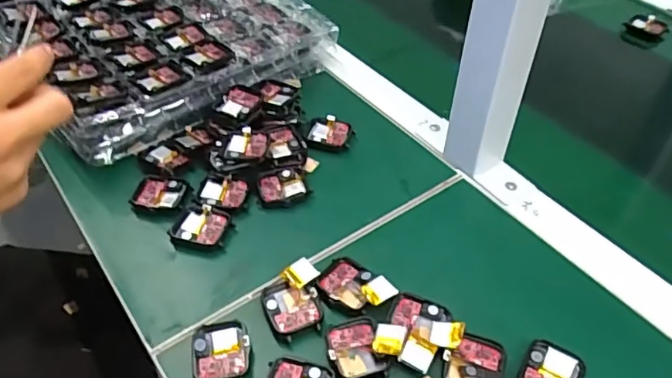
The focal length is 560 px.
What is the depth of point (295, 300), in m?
0.402
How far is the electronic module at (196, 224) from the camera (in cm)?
46.1
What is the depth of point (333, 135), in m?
0.539
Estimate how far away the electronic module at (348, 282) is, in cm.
41.8
